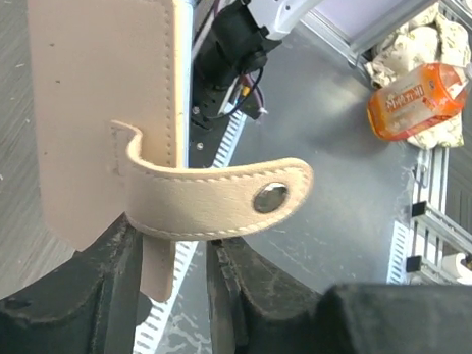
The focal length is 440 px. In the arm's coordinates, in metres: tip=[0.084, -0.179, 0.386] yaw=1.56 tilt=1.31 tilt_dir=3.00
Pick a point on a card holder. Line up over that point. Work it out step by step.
Card holder: pixel (107, 35)
Where the gripper would land: (171, 217)
Offset right in the image ≈ -0.033 m
Offset up in the image ≈ 0.051 m
Image right, in the arm's axes = (cos(yaw), sin(yaw)) = (cos(1.56), sin(1.56)) = (0.011, 1.000)
Image up, in the arm's axes = (-sin(yaw), cos(yaw)) = (-1.000, 0.011)
Move = offset right × image right + offset up × image up = -0.033 × (0.011, 1.000) + 0.051 × (-1.000, 0.011) = (-0.051, -0.032) m
Goal = tip + move = (0.084, -0.179) + (-0.051, -0.032) = (0.033, -0.211) m
Length of the move = √((-0.051)² + (-0.032)²) = 0.060 m
Already lined up (within 0.02 m)? 0.060 ≥ 0.02, so no
